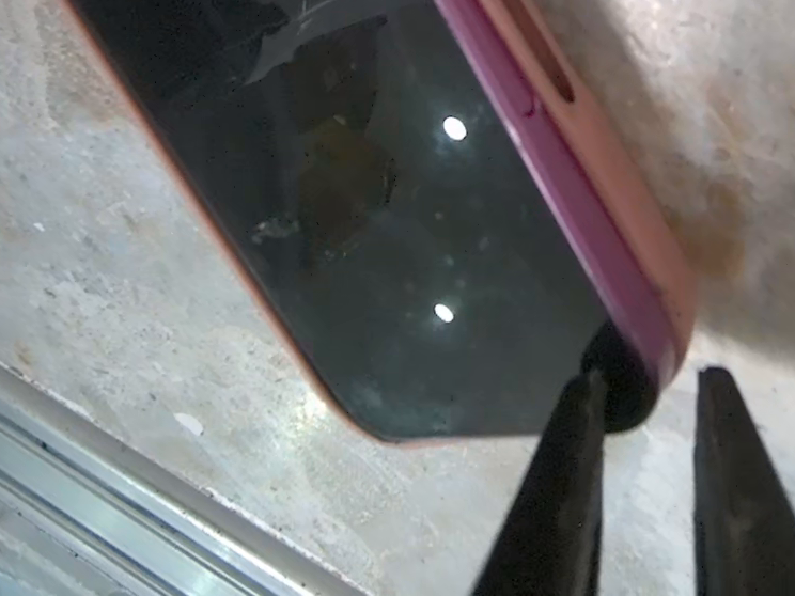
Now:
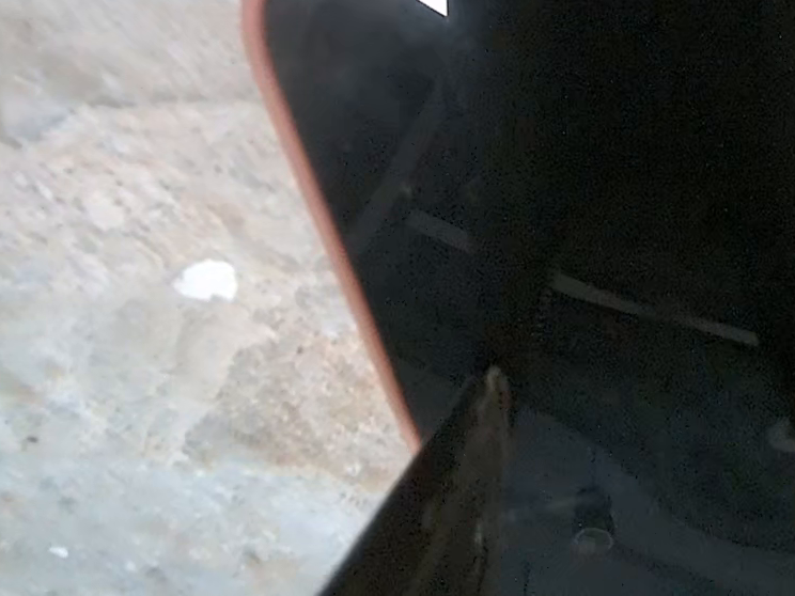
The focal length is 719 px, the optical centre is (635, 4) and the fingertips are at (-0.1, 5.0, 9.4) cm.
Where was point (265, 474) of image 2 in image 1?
[99, 132]
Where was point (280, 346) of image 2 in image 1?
out of view
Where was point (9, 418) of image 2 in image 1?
out of view
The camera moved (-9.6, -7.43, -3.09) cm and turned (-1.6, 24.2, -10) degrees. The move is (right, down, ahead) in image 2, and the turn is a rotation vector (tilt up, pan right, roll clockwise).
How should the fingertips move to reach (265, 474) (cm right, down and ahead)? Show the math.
In image 1: (99, 132)
Lens distortion: small
With the camera's turn undone = (99, 132) rotated by (1.6, -24.2, 10) degrees = (-680, -7)
Parallax in x = -680 - 265 = -945 px
Pixels from centre = -680 - 635 = -1315 px
Depth = (focal length · move right - pixels from centre · move ahead) / parallax = (719 · (-9.6) - (-1315) · (-3.09)) / (-945) = (-6902.4 - 4063.35) / (-945) = -10965.75 / (-945) = 11.6 cm
Right of the camera ≈ -5.9 cm
Down from the camera ≈ 7.1 cm
Offset = (right, down, depth) - fingertips = (-5.9, 7.1, 11.6) - (-0.1, 5.0, 9.4) = (-5.8, 2.1, 2.2) cm
Between the fingers? no
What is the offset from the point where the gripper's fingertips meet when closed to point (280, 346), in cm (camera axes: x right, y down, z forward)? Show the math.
In image 1: out of view, so can't triangulate
Depth by eye ≈ 10.7 cm
Right of the camera ≈ -5.3 cm
Down from the camera ≈ 4.7 cm
Offset = (right, down, depth) - fingertips = (-5.3, 4.7, 10.7) - (-0.1, 5.0, 9.4) = (-5.2, -0.3, 1.3) cm
Between the fingers? no
